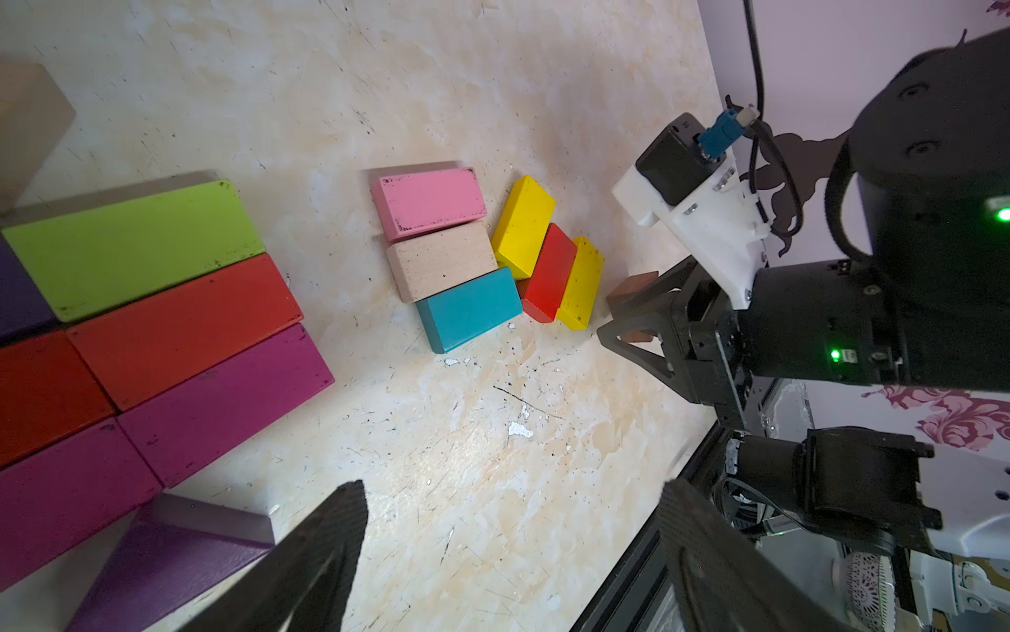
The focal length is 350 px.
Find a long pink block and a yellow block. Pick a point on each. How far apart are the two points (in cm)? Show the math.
Long pink block: at (205, 415), depth ≈ 12.8 cm
Yellow block: at (521, 231), depth ≈ 22.9 cm
Offset across the image ≈ 14.4 cm
Depth offset = 22.9 - 12.8 = 10.1 cm
Distance = √(offset across the image² + depth offset²) = √(14.4² + 10.1²) = 17.6 cm
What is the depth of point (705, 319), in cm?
18.4
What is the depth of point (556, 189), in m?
0.278
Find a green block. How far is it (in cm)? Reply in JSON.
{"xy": [100, 257], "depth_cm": 11.6}
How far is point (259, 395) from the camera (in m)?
0.138
